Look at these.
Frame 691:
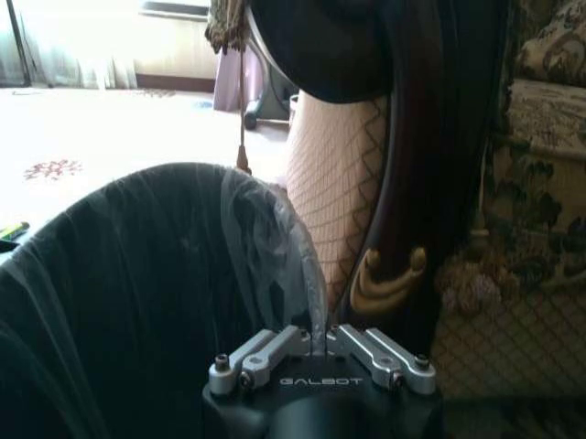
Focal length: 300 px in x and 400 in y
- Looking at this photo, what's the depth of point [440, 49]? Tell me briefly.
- 32.6 centimetres from the camera.
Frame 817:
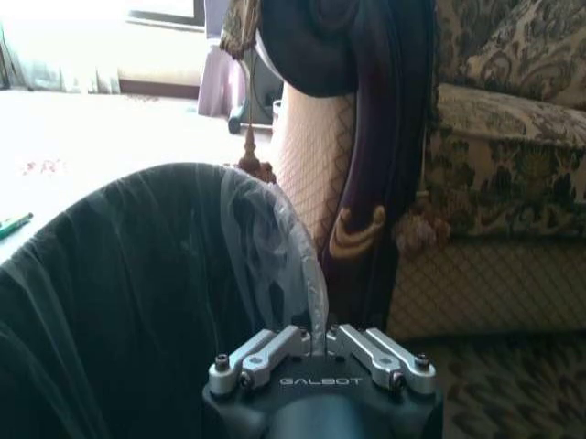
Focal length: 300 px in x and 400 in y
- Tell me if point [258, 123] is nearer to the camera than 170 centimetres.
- no
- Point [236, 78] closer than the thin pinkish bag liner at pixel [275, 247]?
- no
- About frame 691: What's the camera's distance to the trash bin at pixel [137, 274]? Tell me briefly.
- Approximately 22.7 centimetres.
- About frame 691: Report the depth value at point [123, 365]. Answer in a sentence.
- It's about 22.3 centimetres away.
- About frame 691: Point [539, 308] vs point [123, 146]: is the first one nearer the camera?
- yes
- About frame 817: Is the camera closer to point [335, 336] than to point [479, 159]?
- yes
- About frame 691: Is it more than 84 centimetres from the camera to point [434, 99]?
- no
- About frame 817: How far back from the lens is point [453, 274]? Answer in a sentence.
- That's 65.1 centimetres.
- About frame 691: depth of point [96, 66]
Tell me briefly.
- Roughly 248.6 centimetres from the viewpoint.
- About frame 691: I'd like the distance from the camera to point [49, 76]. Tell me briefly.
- 247.0 centimetres from the camera.
